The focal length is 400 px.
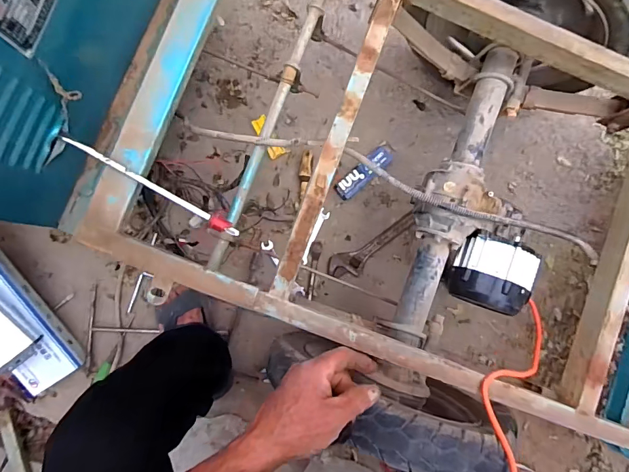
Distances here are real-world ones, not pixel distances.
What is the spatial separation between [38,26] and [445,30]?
729 mm

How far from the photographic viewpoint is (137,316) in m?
0.89

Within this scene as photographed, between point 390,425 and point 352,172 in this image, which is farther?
point 352,172

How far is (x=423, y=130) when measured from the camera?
0.97 m

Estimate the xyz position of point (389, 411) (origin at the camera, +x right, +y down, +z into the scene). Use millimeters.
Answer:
(97, 227, 518)

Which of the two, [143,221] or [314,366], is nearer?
[314,366]

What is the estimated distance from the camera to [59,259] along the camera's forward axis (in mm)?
876

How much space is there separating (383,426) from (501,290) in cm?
32.6

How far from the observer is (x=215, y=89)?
0.94m

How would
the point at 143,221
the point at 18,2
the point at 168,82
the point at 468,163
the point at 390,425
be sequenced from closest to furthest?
the point at 18,2 < the point at 390,425 < the point at 168,82 < the point at 468,163 < the point at 143,221

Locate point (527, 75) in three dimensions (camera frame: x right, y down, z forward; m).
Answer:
(0.409, -0.309, 0.766)

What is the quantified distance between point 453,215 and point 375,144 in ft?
1.09

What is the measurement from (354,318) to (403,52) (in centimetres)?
64.7

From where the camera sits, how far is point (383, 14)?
2.030 feet

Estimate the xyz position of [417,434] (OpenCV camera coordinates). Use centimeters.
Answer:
(13.0, 24.9, 50.2)

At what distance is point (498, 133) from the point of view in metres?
0.99

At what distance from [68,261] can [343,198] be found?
2.050ft

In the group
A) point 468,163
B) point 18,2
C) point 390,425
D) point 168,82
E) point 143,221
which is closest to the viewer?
point 18,2

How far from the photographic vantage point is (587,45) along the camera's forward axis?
63.4 centimetres

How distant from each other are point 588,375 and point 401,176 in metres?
0.55

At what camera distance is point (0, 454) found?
84.3 centimetres

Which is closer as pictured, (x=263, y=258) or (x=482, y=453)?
(x=482, y=453)

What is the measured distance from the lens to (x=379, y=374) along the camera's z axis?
2.217ft
